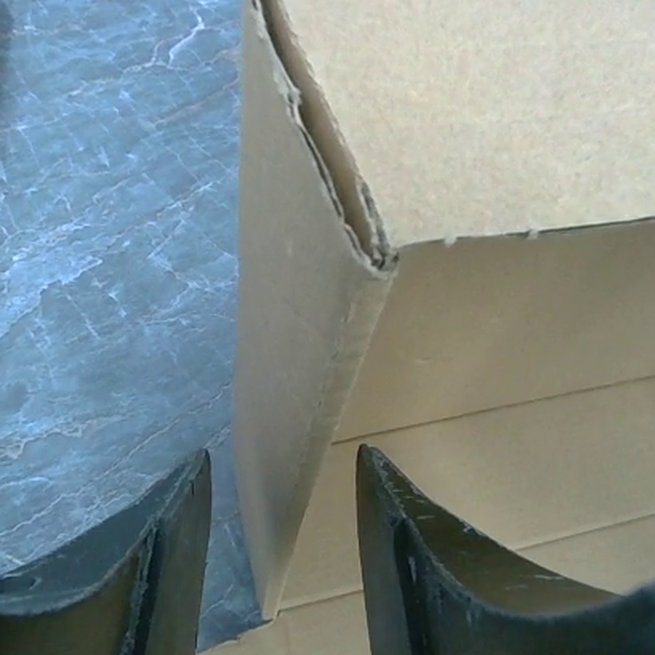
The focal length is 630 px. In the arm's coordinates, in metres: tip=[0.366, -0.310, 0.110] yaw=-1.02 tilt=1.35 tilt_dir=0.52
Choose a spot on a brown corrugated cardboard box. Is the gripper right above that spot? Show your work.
Brown corrugated cardboard box: pixel (518, 220)
Going straight down, the gripper lands at: (281, 467)
Error right in the picture ≈ 0.024 m
Error up in the picture ≈ 0.006 m
Picture right, in the arm's axes = (cos(yaw), sin(yaw)) = (cos(-1.02), sin(-1.02)) = (0.523, -0.852)
Picture up, in the arm's axes = (-sin(yaw), cos(yaw)) = (0.852, 0.523)
Move = error right × picture right + error up × picture up = 0.024 × (0.523, -0.852) + 0.006 × (0.852, 0.523) = (0.018, -0.017) m
New position = tip + move = (0.366, -0.310) + (0.018, -0.017) = (0.384, -0.327) m
Distance to move = √(0.018² + (-0.017)²) = 0.025 m
Lined up (within 0.02 m)? 0.025 ≥ 0.02, so no
